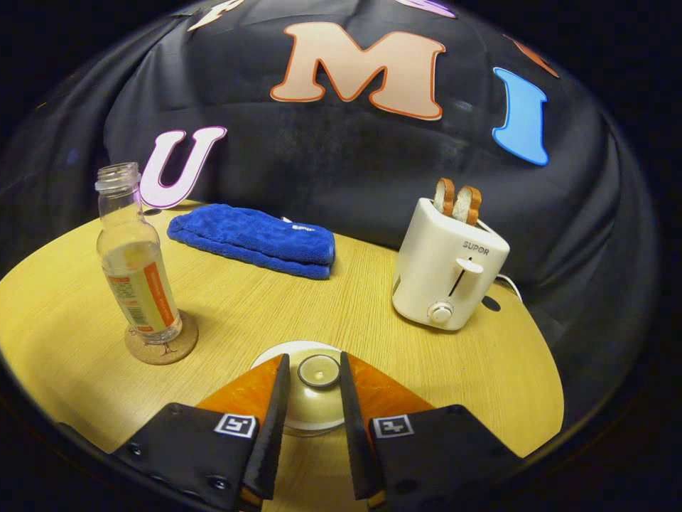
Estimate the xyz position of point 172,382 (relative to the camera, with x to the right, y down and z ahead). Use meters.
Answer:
(-0.151, 0.132, 0.135)

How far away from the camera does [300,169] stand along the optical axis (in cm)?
52.7

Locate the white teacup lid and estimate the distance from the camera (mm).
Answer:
[306, 416], 104 mm

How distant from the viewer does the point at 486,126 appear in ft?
1.183

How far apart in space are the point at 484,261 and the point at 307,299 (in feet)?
0.791

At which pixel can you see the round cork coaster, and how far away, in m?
[161,351], 0.154 m

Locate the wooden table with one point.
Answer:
(62,320)

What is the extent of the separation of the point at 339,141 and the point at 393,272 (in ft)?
1.160

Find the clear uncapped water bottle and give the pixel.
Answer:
(138, 264)

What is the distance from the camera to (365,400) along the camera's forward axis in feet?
0.287

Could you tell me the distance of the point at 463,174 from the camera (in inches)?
17.35

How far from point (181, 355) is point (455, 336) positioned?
354 millimetres

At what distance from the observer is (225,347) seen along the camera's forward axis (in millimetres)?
199

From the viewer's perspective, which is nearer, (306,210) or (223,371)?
(223,371)

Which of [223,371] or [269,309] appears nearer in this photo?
[223,371]

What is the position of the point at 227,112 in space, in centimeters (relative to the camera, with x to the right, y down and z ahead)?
(-29.4, -45.3, 44.7)

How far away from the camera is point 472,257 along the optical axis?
0.238 m

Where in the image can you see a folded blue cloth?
(255, 242)

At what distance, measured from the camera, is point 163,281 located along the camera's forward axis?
149mm

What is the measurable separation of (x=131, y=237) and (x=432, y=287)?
1.025 feet

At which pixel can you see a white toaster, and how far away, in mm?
(447,267), 252 mm

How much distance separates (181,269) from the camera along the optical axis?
0.303m

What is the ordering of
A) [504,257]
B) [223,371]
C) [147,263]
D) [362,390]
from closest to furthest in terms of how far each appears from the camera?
[362,390]
[147,263]
[223,371]
[504,257]
